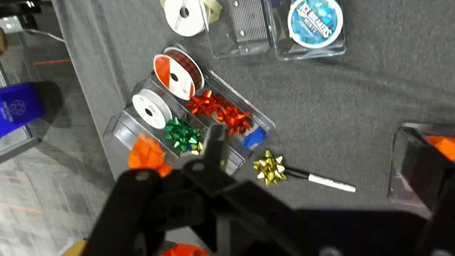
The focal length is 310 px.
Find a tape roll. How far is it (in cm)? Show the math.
Pixel: (152, 109)
Endpoints: (137, 94), (165, 122)
Span in the image = sqrt((165 - 137)^2 + (122 - 94)^2) = 40 px
True span: about 7.4 cm
Depth = focal length * true span / span in the image = 310 * 7.4 / 40 = 57.4 cm
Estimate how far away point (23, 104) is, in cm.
193.9
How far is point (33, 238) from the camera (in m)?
2.948
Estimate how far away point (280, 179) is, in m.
0.633
